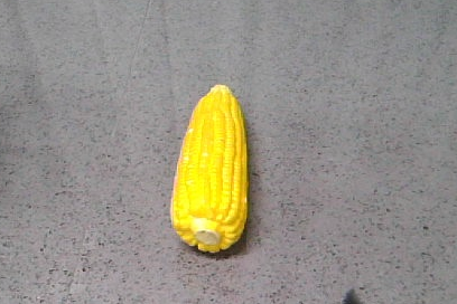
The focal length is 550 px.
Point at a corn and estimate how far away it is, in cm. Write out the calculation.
Location: (212, 167)
Edge pixels: (176, 169), (248, 169)
Apparent span = 248 - 176 = 72 px
True span ~ 5.1 cm
Distance = focal length * true span / apparent span = 550 * 5.1 / 72 = 39.0 cm
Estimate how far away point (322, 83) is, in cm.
52.2
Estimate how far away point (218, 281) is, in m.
0.360
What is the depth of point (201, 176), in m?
0.365
